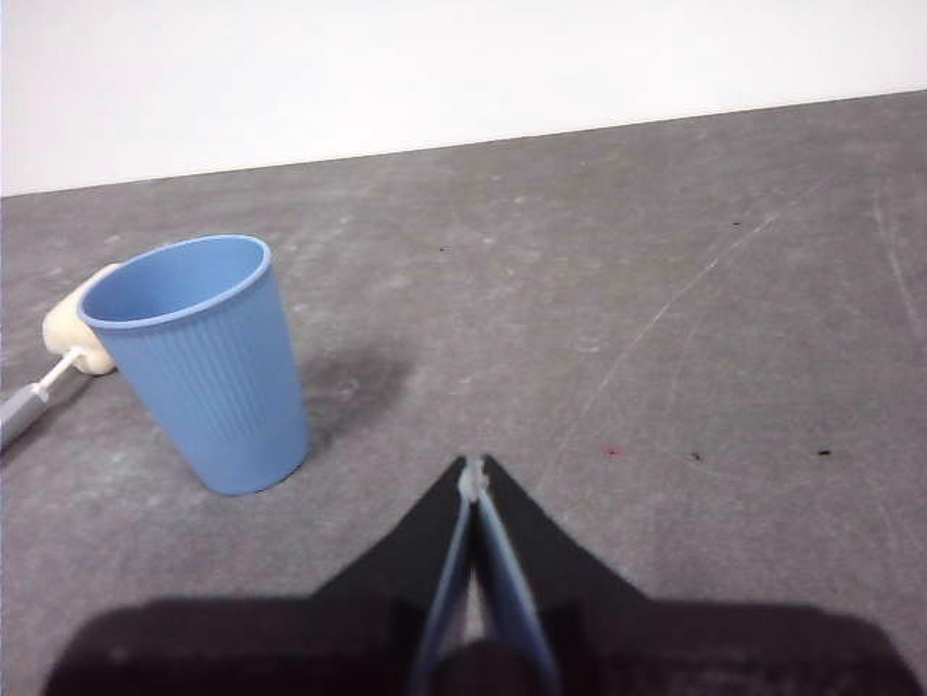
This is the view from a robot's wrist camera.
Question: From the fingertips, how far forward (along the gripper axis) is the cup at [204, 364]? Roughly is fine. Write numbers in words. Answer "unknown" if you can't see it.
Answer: one hundred thirty-four millimetres

